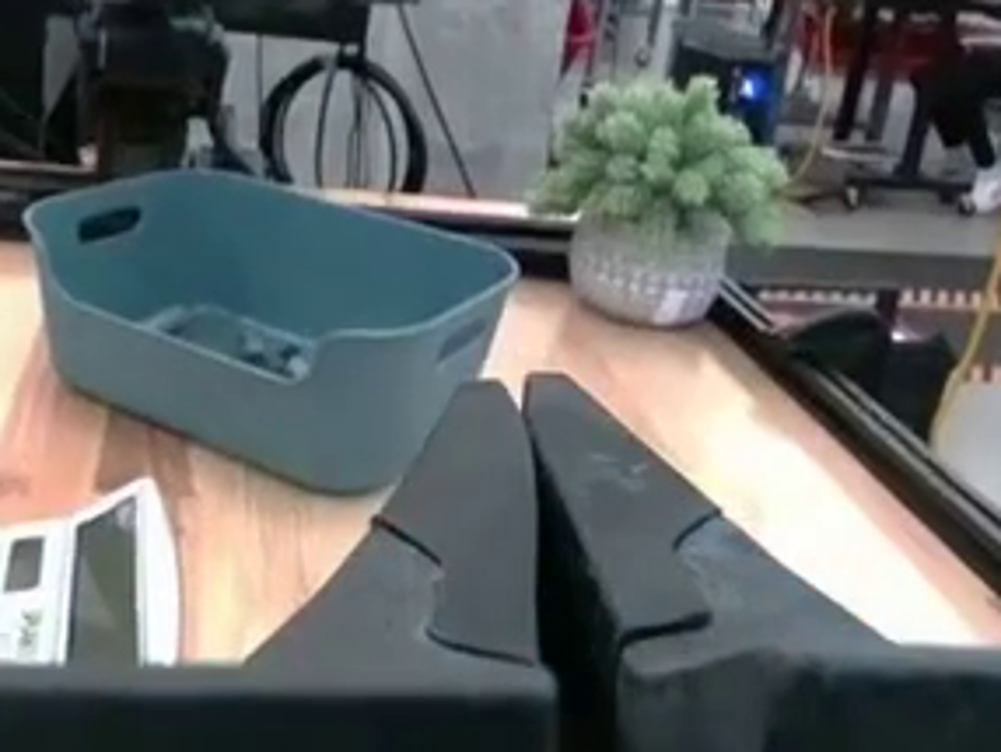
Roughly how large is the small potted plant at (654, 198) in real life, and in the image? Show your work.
True span ≈ 13.7 cm
Endpoints: (570, 283), (733, 120)
Span in pixels = √((733 - 570)² + (283 - 120)²) = 231 px
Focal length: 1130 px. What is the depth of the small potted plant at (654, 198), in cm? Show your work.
Depth = focal length × true span / span in pixels = 1130 × 13.7 / 231 = 67.0 cm
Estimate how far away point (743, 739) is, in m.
0.048
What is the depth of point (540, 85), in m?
2.439
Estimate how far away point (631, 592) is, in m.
0.066
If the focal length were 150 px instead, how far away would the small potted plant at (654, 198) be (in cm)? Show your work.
Depth = focal length × true span / span in pixels = 150 × 13.7 / 231 = 8.9 cm
